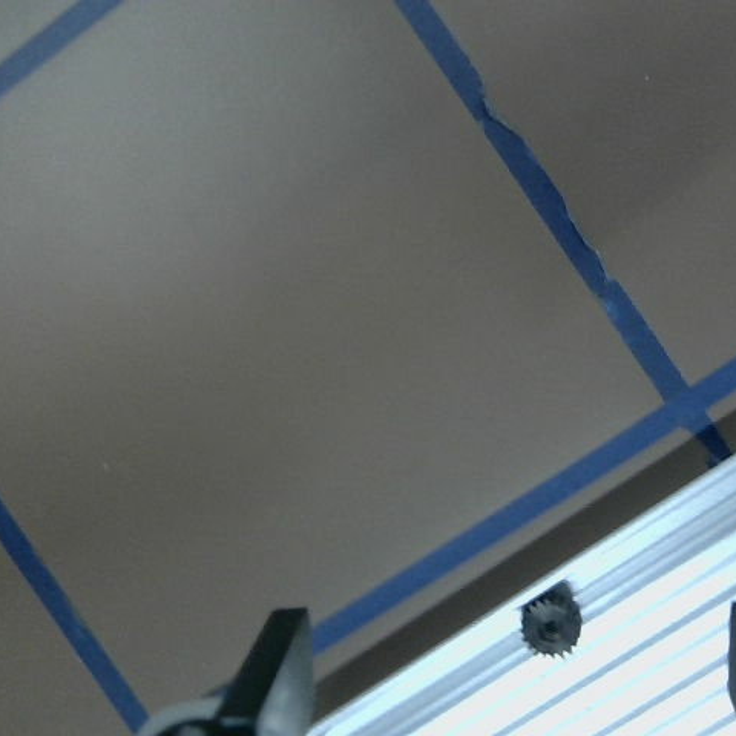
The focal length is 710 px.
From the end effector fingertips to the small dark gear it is 0.095 m.
